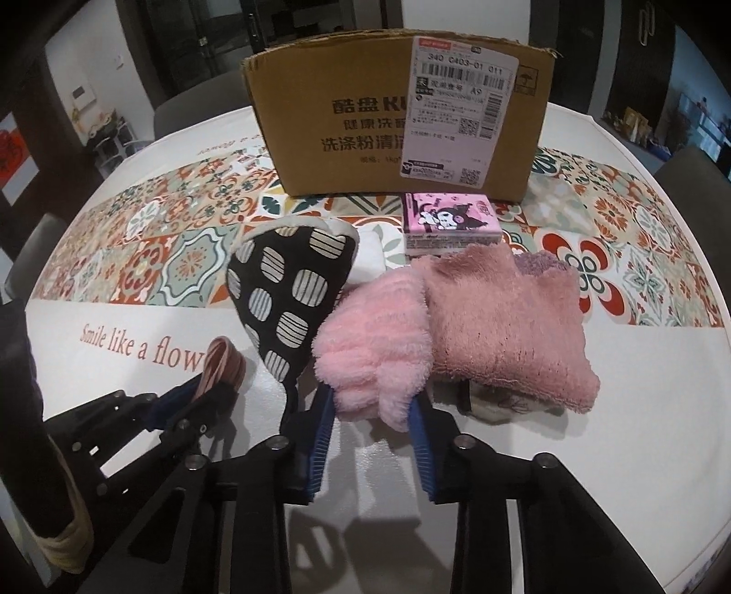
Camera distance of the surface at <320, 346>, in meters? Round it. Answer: Its depth is about 0.12 m.
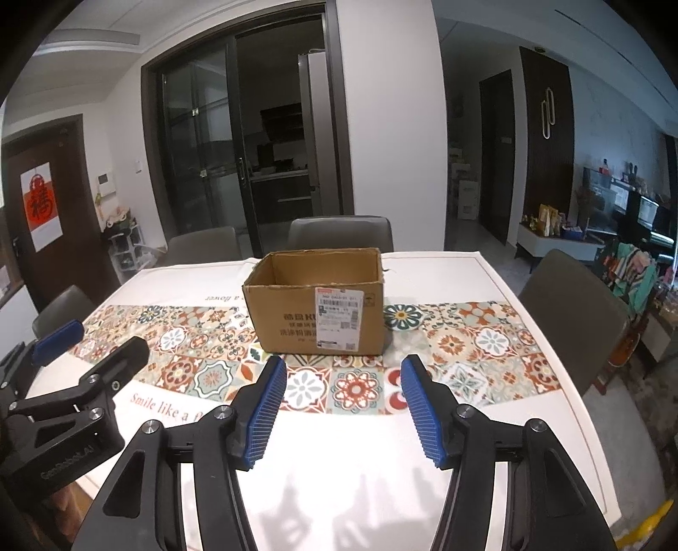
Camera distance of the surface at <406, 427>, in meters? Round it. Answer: Its depth is about 0.33 m.
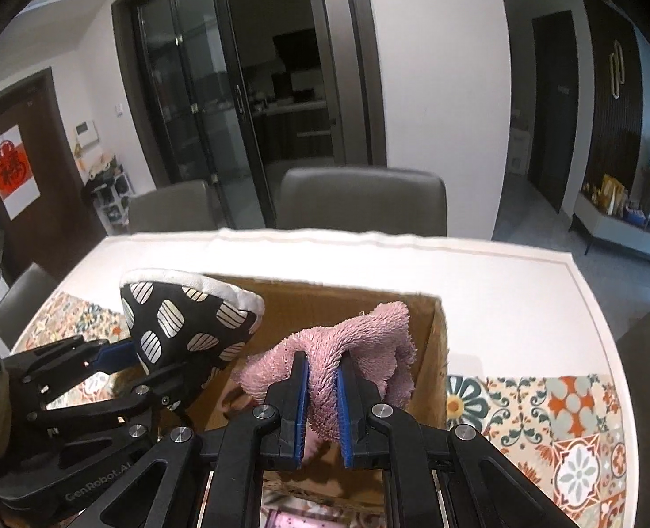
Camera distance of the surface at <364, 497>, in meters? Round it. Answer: Its depth is about 0.18 m.
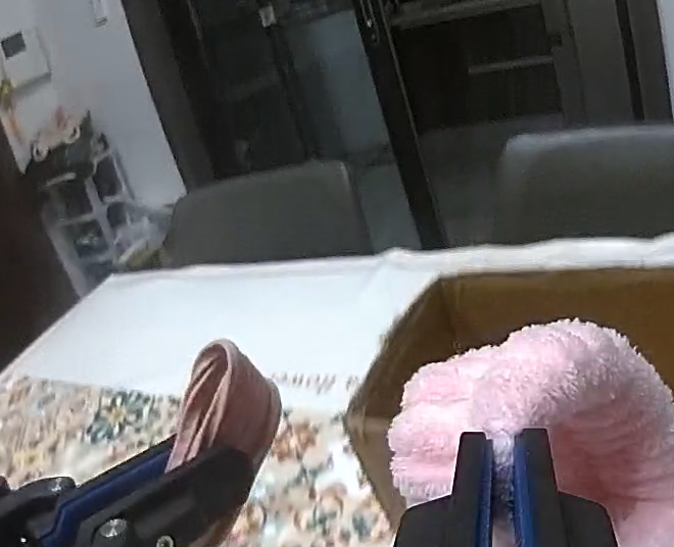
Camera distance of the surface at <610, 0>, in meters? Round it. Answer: Its depth is about 1.28 m.
